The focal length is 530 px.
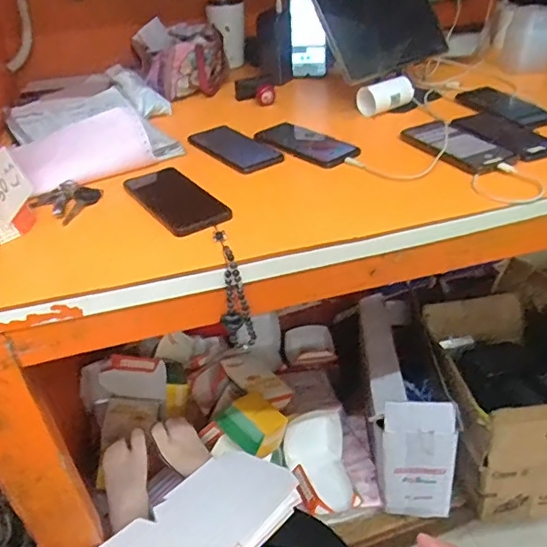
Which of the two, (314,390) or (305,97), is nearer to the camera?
(305,97)

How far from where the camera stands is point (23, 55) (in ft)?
3.579

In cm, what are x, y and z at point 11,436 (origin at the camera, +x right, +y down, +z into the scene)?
(-30.0, 18.7, 60.3)

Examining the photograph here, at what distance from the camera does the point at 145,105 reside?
0.923 metres

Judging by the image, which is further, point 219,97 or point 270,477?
point 219,97

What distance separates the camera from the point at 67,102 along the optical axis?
3.066ft

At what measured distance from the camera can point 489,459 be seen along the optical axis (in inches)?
36.33

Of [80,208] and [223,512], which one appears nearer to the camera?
[80,208]

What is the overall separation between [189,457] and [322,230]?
47.2 cm

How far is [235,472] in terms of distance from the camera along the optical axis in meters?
0.855

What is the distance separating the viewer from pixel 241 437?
38.39 inches

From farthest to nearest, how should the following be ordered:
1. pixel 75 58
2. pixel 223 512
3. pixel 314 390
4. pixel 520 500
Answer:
pixel 314 390 > pixel 75 58 > pixel 520 500 > pixel 223 512

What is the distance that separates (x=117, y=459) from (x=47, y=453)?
0.950ft

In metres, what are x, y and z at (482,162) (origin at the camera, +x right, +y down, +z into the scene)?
(0.283, -0.150, 0.713)

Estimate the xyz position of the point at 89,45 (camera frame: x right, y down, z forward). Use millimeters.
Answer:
(-391, -484, 1118)

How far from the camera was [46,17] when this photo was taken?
106.0 centimetres

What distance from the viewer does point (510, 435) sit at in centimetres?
90.6

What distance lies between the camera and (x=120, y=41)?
112.8 cm

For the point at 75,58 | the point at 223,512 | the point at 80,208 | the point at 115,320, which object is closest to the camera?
the point at 115,320

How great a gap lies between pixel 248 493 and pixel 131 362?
45.6 cm

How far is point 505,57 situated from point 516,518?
3.167ft

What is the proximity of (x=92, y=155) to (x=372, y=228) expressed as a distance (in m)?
0.403

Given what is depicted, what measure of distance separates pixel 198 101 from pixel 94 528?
0.731m
